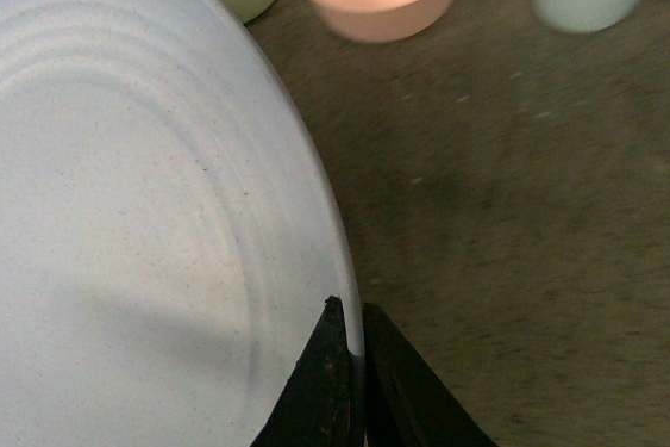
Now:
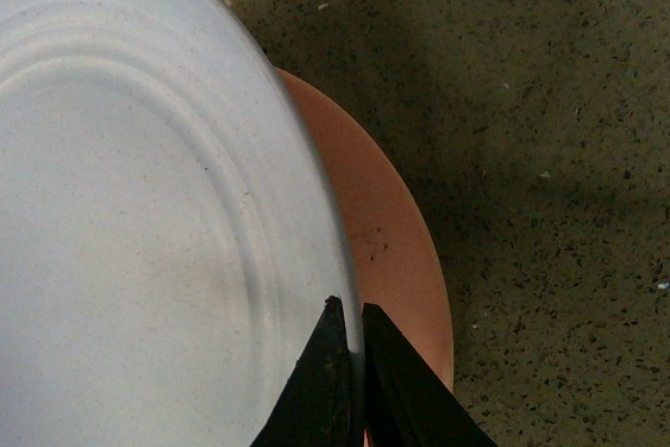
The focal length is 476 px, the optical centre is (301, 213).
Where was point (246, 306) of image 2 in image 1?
moved
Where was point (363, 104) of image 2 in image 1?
hidden
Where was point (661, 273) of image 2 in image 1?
hidden
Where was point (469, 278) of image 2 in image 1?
hidden
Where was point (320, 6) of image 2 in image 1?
hidden
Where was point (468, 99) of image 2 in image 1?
hidden
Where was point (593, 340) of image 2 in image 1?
hidden
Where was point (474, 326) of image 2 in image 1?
hidden
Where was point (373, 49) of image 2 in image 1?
hidden
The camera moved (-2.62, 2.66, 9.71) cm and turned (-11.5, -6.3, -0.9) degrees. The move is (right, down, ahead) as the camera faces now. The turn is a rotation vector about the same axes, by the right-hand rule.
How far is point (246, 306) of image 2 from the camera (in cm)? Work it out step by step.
Same point in image 1: it moved, so can't triangulate
Estimated depth ≈ 12.4 cm
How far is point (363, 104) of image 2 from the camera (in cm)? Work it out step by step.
Same point in image 1: hidden, so can't triangulate
Estimated depth ≈ 19.4 cm
